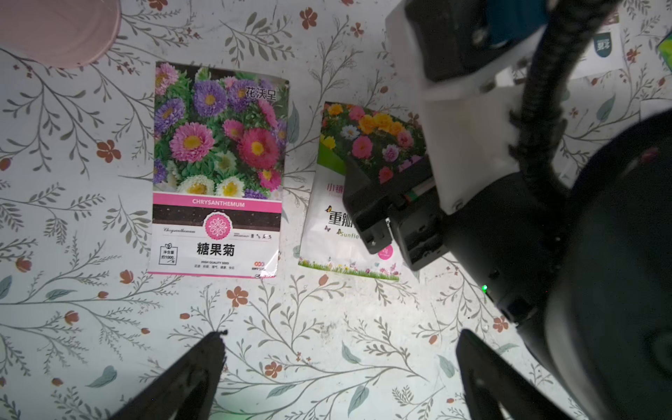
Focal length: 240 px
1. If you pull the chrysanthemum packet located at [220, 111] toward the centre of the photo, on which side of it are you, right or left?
right
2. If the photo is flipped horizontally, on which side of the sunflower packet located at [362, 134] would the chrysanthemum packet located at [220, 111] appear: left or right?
right
